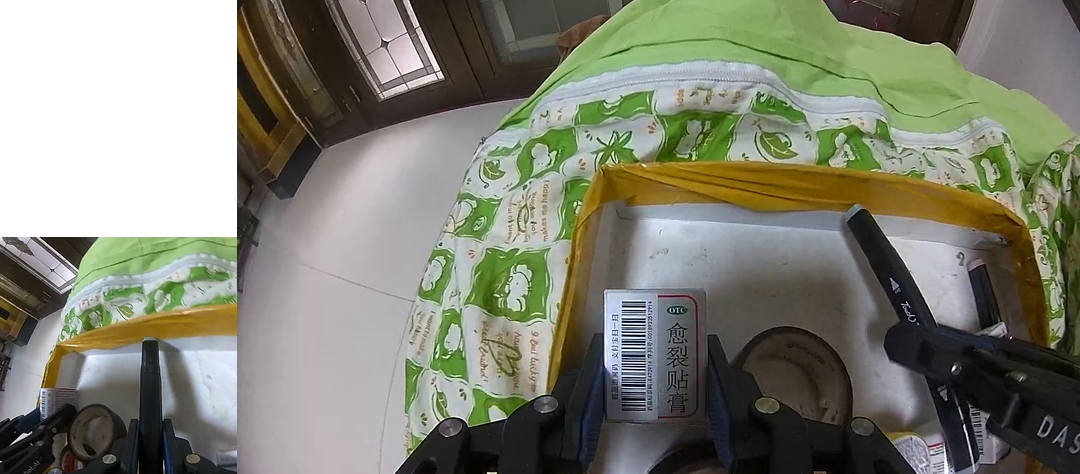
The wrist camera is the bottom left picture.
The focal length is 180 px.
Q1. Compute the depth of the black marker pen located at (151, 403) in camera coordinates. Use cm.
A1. about 10.3 cm

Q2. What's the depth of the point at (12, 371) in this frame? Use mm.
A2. about 2511 mm

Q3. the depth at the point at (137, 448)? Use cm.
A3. about 8.6 cm

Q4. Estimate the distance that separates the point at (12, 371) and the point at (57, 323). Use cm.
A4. about 137.4 cm

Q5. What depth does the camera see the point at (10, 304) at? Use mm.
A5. about 2248 mm

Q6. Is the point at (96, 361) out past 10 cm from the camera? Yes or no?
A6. yes

